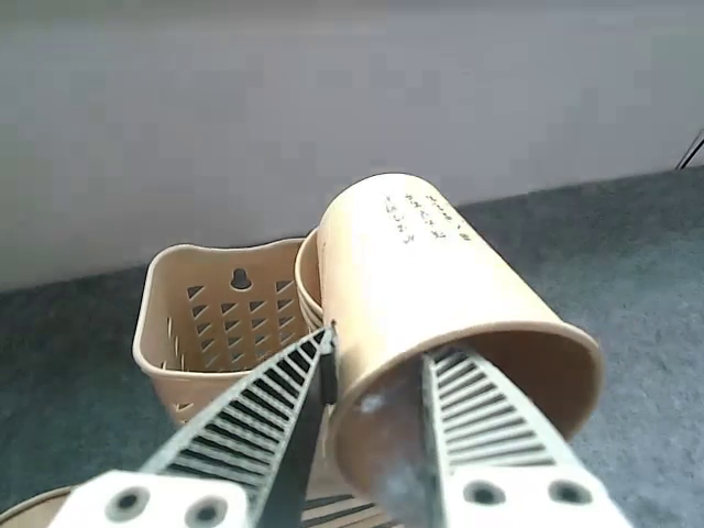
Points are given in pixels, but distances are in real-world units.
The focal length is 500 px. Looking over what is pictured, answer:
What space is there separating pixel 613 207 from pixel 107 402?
53.3 centimetres

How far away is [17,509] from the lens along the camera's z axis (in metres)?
0.233

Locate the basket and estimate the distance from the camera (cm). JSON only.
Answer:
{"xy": [209, 320], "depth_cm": 28.4}

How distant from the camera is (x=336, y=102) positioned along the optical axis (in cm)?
40.9

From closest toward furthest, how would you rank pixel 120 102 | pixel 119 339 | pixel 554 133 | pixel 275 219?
pixel 120 102 < pixel 119 339 < pixel 275 219 < pixel 554 133

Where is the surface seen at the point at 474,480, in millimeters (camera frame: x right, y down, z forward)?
(19, 33, 75)

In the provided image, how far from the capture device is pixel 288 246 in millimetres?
255

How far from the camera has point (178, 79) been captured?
0.355m

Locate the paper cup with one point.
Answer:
(440,275)

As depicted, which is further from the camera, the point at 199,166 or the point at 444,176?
the point at 444,176

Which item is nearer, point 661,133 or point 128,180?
point 128,180

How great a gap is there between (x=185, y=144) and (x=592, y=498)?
1.249ft

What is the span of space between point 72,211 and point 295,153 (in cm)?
18.5

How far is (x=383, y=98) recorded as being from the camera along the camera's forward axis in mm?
422

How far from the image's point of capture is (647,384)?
0.394 m

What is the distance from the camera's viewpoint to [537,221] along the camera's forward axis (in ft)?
1.743

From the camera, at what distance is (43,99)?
334 mm

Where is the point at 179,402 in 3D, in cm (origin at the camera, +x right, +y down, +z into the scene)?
(-7.4, 5.9, 21.4)

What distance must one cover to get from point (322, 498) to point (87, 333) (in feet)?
0.752
